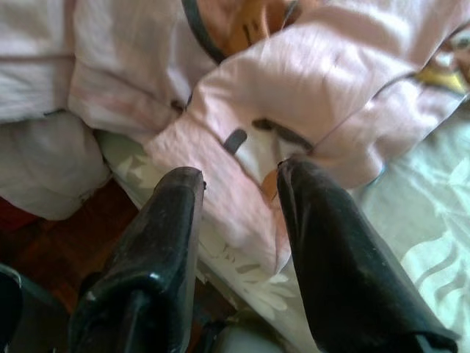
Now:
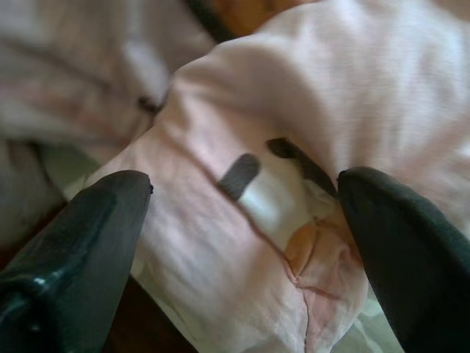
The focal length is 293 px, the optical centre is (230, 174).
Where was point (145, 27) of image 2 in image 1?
[178, 59]
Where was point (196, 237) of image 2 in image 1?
[211, 173]
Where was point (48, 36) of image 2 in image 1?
[121, 65]
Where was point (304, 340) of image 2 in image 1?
[274, 238]
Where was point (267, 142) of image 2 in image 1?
[250, 121]
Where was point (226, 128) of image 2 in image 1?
[227, 114]
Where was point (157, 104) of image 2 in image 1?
[183, 105]
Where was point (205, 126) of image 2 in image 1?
[215, 113]
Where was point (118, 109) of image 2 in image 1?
[159, 108]
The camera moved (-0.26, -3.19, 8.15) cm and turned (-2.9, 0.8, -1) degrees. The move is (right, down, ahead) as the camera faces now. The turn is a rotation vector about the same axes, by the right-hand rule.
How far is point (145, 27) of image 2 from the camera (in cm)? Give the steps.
Same point in image 1: (178, 59)
Lens distortion: small
With the camera's turn undone = (178, 59) rotated by (2.9, -0.8, 1) degrees = (175, 40)
Parallax in x = 175 - 145 = 30 px
Pixels from centre = 175 - 230 = -55 px
Depth = (focal length * move right - pixels from centre * move ahead) / parallax = (293 * (-0.26) - (-55) * 8.15) / 30 = (-76.18 - (-448.25)) / 30 = 372.07 / 30 = 12.4 cm
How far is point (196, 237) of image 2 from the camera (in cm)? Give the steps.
Same point in image 1: (211, 173)
Lens distortion: small
With the camera's turn undone = (211, 173) rotated by (2.9, -0.8, 1) degrees = (207, 158)
Parallax in y = 158 - 237 = -79 px
Pixels from centre = 158 - 174 = -16 px
Depth = (focal length * move down - pixels from centre * move ahead) / parallax = (293 * (-3.19) - (-16) * 8.15) / (-79) = (-934.67 - (-130.4)) / (-79) = -804.27 / (-79) = 10.2 cm
